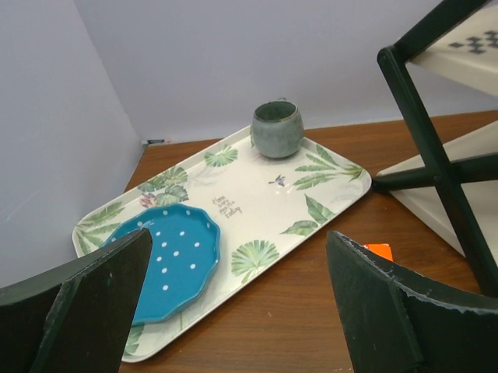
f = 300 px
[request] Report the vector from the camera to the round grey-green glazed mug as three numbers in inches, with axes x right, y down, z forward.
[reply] (1.6, -4.0, 20.6)
